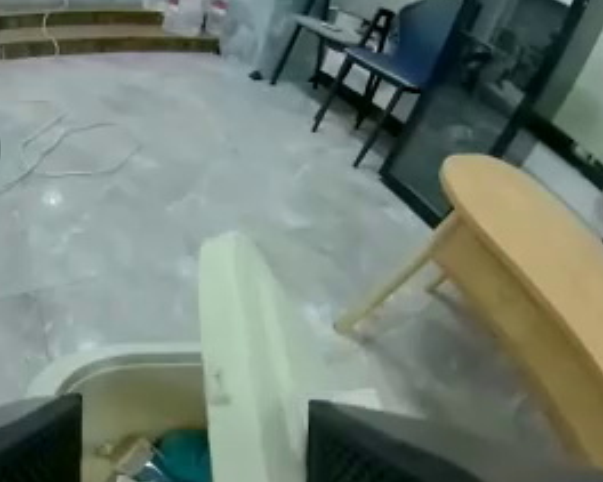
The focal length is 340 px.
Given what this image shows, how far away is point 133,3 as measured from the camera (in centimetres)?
201.0

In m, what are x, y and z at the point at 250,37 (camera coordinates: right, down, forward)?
(-0.263, -1.275, 1.973)

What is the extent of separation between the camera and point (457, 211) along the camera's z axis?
0.58 metres

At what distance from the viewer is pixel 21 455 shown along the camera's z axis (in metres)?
0.05

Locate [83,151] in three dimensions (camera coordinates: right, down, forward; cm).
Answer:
(-73.9, -31.9, 100.7)

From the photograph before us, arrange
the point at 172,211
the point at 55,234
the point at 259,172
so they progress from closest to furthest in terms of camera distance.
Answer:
the point at 55,234, the point at 172,211, the point at 259,172

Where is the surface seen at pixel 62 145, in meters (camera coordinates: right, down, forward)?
(-0.826, -0.352, 0.995)

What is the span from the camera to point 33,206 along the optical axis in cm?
76.6

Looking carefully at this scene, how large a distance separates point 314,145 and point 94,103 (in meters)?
1.01

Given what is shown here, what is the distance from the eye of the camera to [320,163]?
4.874 ft

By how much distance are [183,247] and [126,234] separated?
0.531ft

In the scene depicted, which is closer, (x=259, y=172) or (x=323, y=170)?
(x=259, y=172)

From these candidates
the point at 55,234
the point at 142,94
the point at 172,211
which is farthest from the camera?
the point at 142,94

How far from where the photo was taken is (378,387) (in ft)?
2.67

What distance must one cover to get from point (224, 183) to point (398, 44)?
3.884 ft

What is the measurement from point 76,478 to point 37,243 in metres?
0.87

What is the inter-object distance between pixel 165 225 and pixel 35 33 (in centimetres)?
178.2

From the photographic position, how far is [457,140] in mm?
1264

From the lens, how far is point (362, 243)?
3.881ft

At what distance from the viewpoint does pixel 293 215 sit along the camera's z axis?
3.783 ft

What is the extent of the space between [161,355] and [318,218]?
3.116ft

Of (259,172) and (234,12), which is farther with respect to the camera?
(234,12)

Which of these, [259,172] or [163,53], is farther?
[163,53]
